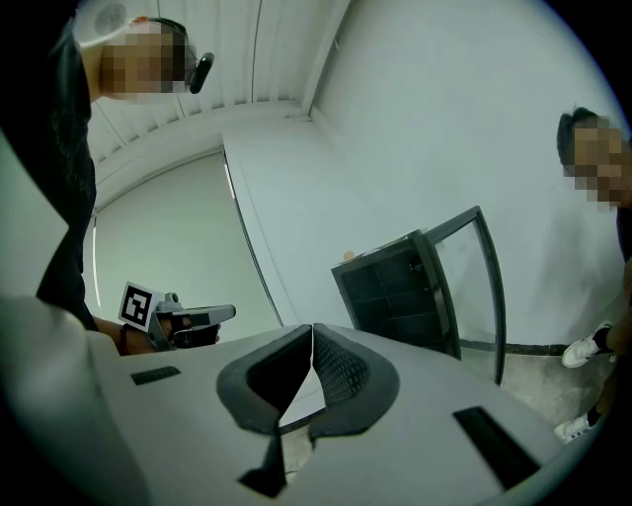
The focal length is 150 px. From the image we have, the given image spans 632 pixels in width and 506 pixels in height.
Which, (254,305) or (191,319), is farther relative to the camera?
(254,305)

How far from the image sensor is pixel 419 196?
0.84 m

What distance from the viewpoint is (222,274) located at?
994mm

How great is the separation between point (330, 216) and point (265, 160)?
759mm

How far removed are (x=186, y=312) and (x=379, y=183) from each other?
1302 millimetres

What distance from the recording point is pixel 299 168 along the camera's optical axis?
120.4 cm

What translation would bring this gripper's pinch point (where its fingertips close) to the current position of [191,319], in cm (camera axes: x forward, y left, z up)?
(7.8, 19.1, -5.6)

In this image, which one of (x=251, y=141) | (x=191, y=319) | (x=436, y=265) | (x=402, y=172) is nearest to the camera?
(x=191, y=319)

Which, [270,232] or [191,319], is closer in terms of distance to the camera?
[191,319]

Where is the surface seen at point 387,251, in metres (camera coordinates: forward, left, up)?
(0.462, -0.237, -0.001)

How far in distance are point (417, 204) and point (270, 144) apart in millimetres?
1350

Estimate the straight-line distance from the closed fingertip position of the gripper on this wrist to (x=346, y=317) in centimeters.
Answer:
101.1

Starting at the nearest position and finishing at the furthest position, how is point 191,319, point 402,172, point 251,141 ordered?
point 191,319, point 402,172, point 251,141

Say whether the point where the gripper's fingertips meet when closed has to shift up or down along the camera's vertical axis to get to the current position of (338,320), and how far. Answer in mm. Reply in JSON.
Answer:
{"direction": "down", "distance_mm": 434}

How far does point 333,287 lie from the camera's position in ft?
3.37

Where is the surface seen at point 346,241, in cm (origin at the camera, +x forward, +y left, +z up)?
(113.2, -23.6, 7.3)

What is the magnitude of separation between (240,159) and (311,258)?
1045 millimetres

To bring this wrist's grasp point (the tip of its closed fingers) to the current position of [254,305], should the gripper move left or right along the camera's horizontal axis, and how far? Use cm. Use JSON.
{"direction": "left", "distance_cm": 43.6}

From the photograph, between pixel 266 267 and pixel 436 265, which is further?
pixel 266 267

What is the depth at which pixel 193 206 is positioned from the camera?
1044 millimetres

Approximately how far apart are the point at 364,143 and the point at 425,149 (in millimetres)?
515

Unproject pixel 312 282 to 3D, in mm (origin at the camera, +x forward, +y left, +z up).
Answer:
(1002, 20, -212)

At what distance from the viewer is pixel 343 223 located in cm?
116.1

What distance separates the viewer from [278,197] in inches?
42.95

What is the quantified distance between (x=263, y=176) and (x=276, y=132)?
61.8 cm

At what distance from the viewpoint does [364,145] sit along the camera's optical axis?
1044mm

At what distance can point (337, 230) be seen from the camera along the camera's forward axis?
44.69 inches
